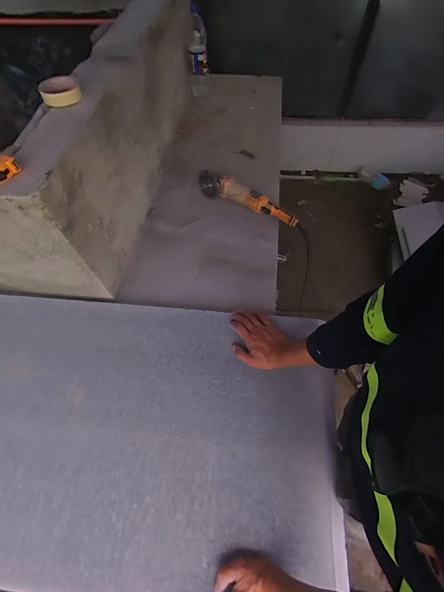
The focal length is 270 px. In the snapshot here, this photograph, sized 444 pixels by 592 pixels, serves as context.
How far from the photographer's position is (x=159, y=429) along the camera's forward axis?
617 mm

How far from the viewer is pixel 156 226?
0.977 meters

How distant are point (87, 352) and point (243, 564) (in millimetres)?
572

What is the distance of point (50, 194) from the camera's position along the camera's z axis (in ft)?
1.713

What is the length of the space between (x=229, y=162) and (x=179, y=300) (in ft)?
2.367

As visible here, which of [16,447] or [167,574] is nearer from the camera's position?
[167,574]

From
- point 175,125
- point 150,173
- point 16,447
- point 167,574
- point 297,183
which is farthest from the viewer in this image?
point 297,183

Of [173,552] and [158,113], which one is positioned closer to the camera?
[173,552]

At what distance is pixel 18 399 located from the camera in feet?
2.262

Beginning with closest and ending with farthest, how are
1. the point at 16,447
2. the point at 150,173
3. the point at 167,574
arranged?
the point at 167,574 < the point at 16,447 < the point at 150,173

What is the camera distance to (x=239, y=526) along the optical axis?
53.0 cm

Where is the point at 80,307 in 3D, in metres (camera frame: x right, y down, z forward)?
(-0.411, 0.032, 0.791)

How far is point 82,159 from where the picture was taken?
1.978 feet

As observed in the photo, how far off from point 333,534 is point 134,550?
38.3cm

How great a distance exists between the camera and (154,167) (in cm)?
104.6

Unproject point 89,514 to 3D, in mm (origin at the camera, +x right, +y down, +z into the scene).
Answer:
(-269, 446, 554)

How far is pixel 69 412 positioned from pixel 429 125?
2.605 m

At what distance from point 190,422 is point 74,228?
1.675ft

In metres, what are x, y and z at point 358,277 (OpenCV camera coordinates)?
(0.892, -0.117, 1.770)

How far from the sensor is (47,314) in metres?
0.772

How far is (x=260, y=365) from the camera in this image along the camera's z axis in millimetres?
654

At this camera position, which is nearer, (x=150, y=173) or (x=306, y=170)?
(x=150, y=173)

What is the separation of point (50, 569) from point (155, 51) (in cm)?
153.2
